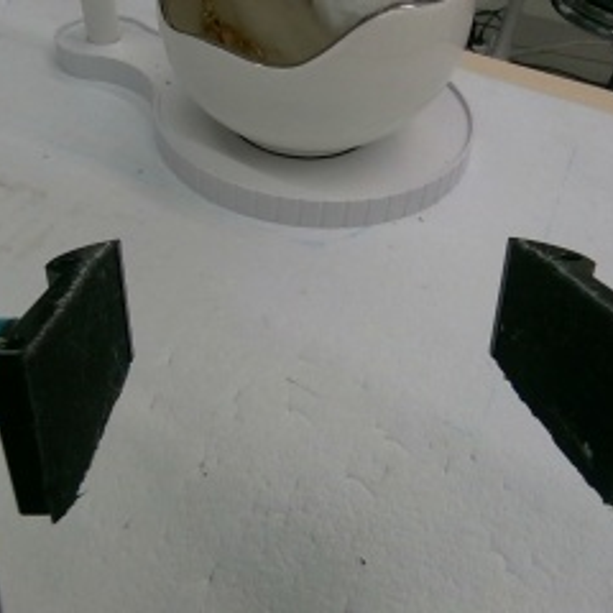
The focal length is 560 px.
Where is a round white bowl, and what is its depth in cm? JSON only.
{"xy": [315, 108], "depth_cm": 21.8}
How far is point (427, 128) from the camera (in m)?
0.29
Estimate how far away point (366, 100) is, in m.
0.22
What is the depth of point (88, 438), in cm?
9.3
